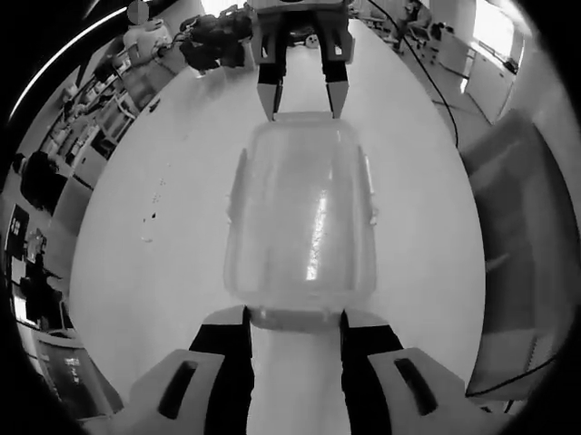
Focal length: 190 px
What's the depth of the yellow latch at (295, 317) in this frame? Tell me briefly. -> The yellow latch at (295, 317) sits about 0.107 m away.
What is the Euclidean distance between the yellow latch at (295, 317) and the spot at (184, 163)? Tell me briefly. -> 0.381 m or so.
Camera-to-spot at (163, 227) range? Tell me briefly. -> Somewhere near 0.294 m.
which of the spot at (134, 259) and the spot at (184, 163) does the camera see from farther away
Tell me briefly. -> The spot at (184, 163), I'd say.
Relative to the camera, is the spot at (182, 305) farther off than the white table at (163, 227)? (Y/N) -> N
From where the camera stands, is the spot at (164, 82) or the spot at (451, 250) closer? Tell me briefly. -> It's the spot at (451, 250).
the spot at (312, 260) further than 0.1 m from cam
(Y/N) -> Y
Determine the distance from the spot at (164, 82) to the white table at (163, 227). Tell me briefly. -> Best guess: 1.219 m.
